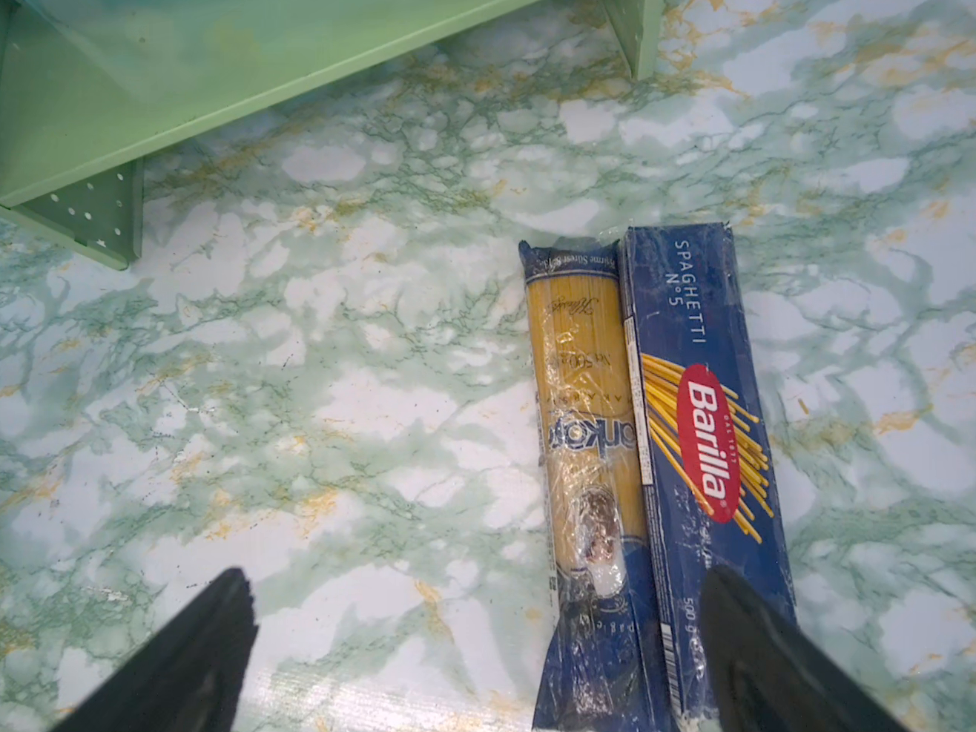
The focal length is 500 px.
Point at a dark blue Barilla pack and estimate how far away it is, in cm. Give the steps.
Location: (708, 475)
Edges: (642, 477), (770, 460)
Size in the image = √((770 − 642)² + (477 − 460)²) = 129 px
Actual size ≈ 7.4 cm
Distance = focal length × actual size ÷ size in the image = 500 × 7.4 ÷ 129 = 28.7 cm
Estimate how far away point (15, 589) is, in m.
0.388
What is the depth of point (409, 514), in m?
0.346
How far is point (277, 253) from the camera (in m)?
0.438
